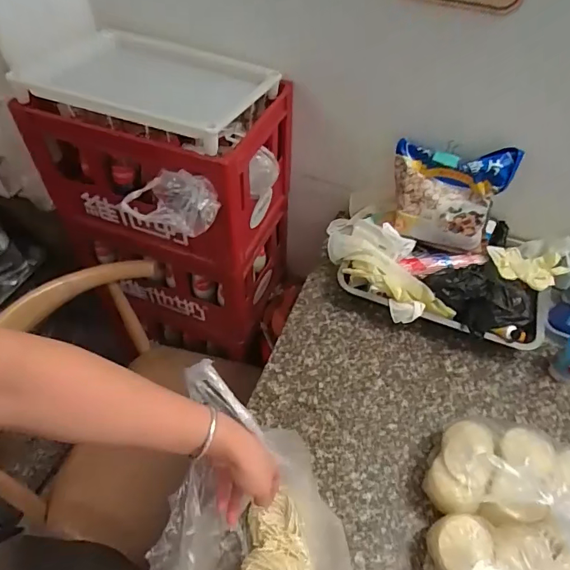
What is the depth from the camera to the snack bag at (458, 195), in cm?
79.0
